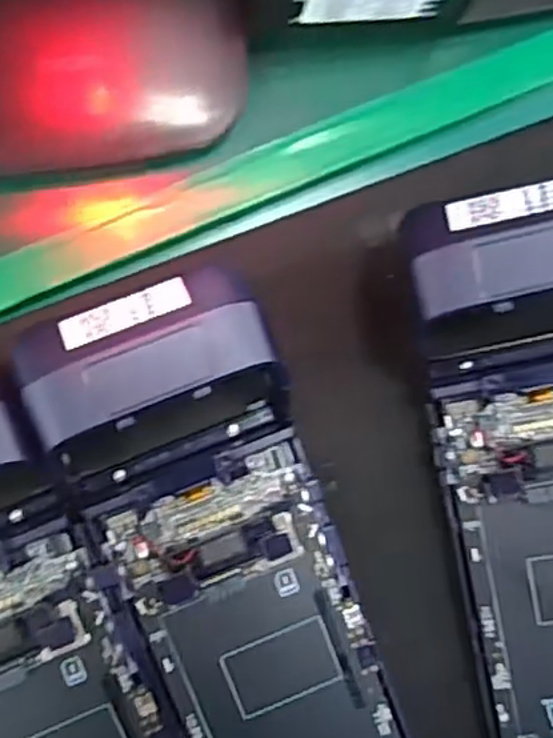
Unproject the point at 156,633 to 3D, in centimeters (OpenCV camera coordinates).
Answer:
(-4.3, 9.4, 27.6)

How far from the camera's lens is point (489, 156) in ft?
1.06

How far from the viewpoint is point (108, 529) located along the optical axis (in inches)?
10.82

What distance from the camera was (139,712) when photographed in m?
0.28

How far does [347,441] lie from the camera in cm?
32.0

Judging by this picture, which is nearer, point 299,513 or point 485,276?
point 485,276

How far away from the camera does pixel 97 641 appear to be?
27.3 cm

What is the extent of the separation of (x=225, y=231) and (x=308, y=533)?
4.54 inches

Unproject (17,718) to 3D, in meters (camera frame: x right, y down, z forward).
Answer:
(-0.091, 0.123, 0.270)

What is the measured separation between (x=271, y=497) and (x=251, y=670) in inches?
2.50

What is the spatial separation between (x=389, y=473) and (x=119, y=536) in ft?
0.36

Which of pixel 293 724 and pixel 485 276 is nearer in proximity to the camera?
pixel 485 276

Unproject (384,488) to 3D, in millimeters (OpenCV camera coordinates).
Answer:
(43, 48, 317)

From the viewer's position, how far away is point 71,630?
271mm

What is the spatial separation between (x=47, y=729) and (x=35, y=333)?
14.0 centimetres

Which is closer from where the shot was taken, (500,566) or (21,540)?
(21,540)

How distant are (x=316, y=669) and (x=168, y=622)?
0.06 m

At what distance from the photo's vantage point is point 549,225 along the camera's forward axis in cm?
25.1

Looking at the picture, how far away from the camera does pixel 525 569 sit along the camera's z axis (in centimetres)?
29.2

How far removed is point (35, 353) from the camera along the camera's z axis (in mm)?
249

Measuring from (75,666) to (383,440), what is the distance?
0.14 m
